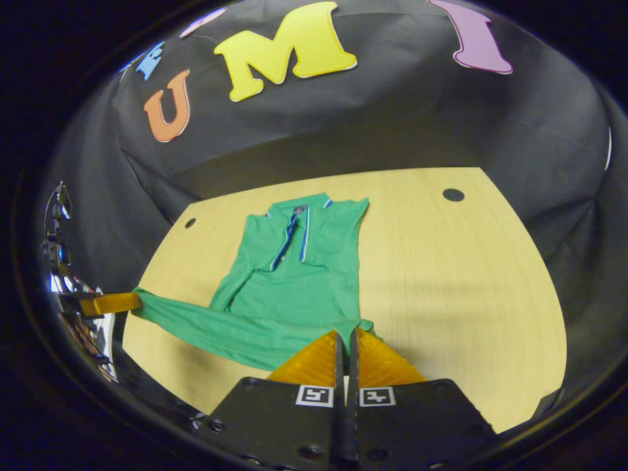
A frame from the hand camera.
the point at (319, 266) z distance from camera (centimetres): 36
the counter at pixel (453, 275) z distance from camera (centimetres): 27
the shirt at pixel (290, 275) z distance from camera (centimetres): 36
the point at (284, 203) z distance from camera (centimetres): 53
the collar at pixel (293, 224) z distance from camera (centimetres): 44
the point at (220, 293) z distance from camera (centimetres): 37
